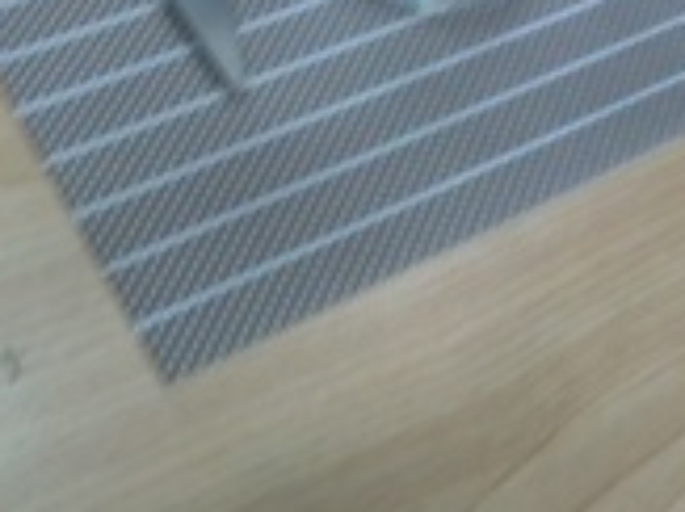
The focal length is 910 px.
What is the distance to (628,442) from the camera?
0.578 feet

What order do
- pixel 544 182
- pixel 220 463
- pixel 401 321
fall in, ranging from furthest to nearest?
pixel 544 182 → pixel 401 321 → pixel 220 463

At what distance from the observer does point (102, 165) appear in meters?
0.18

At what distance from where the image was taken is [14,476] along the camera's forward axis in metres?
0.15

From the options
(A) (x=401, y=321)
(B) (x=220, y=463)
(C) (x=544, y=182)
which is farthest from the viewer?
(C) (x=544, y=182)

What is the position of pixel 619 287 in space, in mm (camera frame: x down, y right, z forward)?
(7, 55, 191)

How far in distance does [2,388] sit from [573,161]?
4.96 inches

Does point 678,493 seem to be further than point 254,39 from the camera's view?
No

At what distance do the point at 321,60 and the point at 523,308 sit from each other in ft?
0.22

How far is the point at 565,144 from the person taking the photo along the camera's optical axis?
203 mm

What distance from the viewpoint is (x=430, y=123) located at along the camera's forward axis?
0.651 feet

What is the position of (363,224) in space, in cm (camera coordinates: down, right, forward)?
(-0.6, 0.4, 18.5)

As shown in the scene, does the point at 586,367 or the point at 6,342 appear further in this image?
the point at 586,367

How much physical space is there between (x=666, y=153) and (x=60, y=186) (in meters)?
0.13

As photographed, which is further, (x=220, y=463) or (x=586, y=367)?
(x=586, y=367)

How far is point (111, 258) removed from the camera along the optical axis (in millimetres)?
170

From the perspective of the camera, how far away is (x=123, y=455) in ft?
0.51

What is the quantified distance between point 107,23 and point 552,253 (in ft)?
0.34

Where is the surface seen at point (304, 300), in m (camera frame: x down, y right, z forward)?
(0.009, -0.008, 0.175)

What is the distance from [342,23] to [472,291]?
0.07m

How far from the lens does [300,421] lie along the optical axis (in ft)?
0.54

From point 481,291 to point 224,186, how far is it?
5.5cm

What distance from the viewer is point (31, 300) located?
0.534 ft
